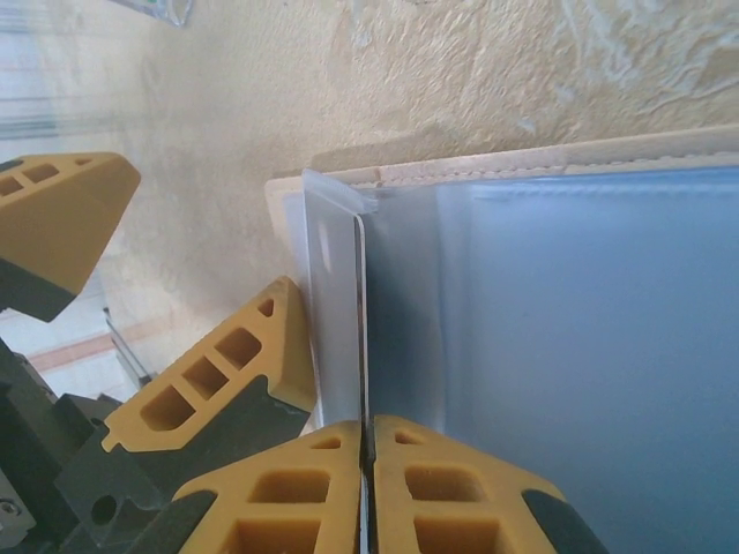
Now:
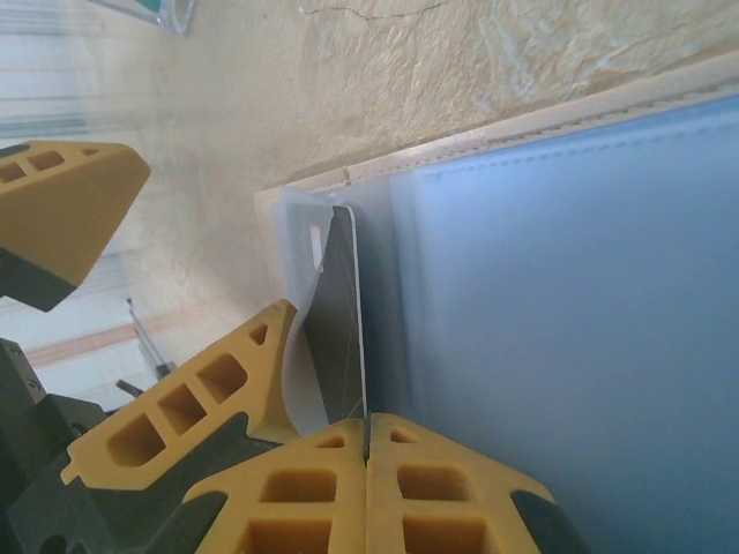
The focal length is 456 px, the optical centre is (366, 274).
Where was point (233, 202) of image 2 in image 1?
[239, 204]
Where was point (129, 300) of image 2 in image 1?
[106, 310]
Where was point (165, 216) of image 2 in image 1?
[153, 221]
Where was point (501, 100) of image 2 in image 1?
[588, 87]
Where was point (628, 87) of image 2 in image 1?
out of view
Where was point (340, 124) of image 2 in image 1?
[377, 117]
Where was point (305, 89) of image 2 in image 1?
[334, 81]
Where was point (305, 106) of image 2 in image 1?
[334, 100]
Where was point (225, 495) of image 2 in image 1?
on the gripper
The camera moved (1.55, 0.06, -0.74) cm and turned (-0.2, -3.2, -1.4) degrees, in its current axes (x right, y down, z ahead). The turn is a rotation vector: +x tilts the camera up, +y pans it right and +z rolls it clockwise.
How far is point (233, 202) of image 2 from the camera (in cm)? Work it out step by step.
Same point in image 1: (239, 204)
Lens distortion: small
Without the rotation = (239, 204) rotated by (0.2, 3.2, 1.4) degrees = (268, 201)
Parallax in x = 268 - 233 = 35 px
Pixels from centre = 268 - 366 = -98 px
Depth = (focal length × move right - pixels from centre × move ahead) / parallax = (456 × 1.55 - (-98) × (-0.74)) / 35 = (706.8 - 72.52) / 35 = 634.28 / 35 = 18.1 cm
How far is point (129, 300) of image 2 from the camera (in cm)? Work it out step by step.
Same point in image 1: (106, 310)
Lens distortion: small
Without the rotation = (106, 310) rotated by (0.2, 3.2, 1.4) degrees = (138, 301)
Parallax in x = 138 - 129 = 9 px, too small to triangulate
Estimated depth ≈ 65.2 cm
